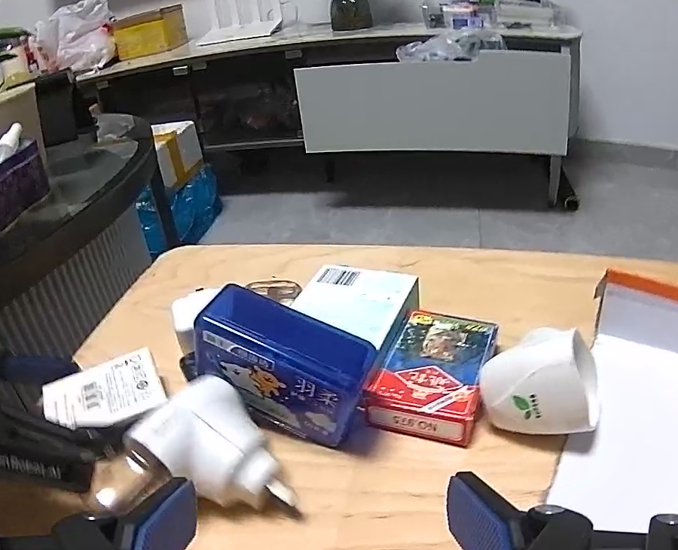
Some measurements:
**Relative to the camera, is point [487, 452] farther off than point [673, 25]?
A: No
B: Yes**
A: No

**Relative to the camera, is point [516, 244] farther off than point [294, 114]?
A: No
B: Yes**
A: No

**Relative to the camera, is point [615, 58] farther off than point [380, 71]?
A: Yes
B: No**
A: Yes

